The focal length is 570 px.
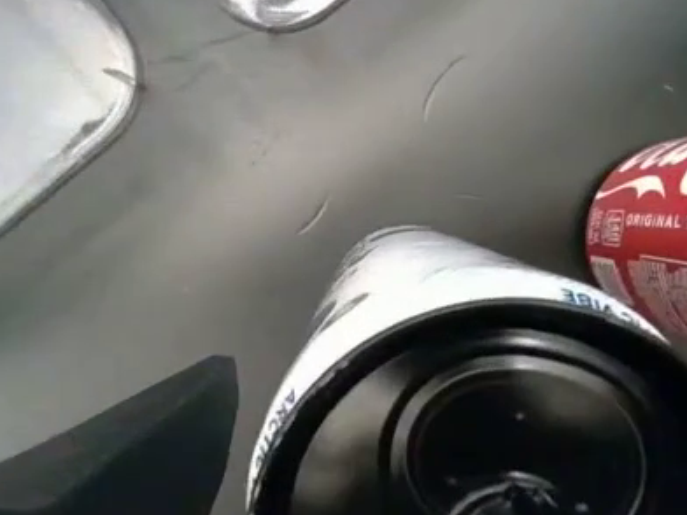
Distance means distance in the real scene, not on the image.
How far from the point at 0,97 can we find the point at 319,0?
12.2 cm

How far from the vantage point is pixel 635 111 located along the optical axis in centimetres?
20.7

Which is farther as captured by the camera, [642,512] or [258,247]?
[258,247]

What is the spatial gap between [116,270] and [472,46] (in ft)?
0.515

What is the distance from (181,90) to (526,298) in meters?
0.185

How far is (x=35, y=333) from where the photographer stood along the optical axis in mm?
223

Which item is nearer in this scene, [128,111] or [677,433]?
[677,433]

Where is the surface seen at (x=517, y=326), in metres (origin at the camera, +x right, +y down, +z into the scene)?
(0.019, 0.007, 0.060)

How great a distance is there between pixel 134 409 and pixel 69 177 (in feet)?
0.537

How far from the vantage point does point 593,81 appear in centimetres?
20.7

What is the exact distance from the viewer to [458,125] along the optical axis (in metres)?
0.210

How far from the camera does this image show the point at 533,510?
6.0 cm

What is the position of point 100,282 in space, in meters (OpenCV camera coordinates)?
(-0.093, 0.010, 0.220)

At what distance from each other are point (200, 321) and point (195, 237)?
3.2 centimetres

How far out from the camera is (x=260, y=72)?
0.693 ft

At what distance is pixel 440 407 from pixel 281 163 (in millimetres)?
165

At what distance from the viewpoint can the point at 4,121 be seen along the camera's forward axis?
21.6 centimetres

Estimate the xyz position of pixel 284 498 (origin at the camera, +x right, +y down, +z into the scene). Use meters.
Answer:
(-0.006, 0.027, 0.062)

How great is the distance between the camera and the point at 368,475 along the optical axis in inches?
2.44

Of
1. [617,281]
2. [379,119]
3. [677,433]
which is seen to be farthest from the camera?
[379,119]

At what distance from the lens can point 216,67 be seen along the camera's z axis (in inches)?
8.33

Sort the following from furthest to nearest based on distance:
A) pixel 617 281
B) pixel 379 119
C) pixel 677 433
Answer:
1. pixel 379 119
2. pixel 617 281
3. pixel 677 433

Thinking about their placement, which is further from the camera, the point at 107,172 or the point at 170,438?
the point at 107,172
